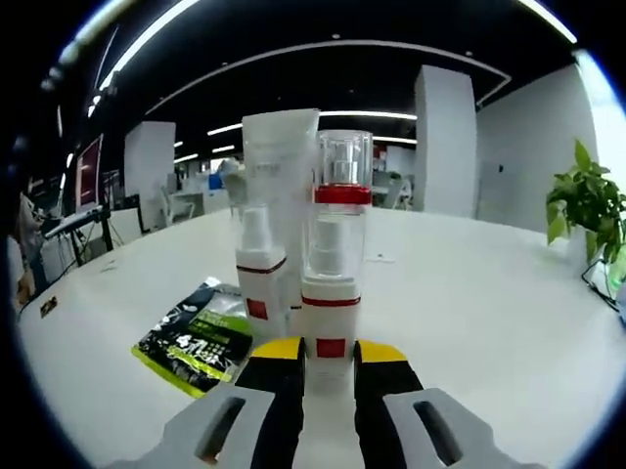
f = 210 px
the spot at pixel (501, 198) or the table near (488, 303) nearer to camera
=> The table near (488, 303).
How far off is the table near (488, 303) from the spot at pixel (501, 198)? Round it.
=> 288 cm.
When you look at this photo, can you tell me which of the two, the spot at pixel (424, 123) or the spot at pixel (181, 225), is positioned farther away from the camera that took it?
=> The spot at pixel (424, 123).
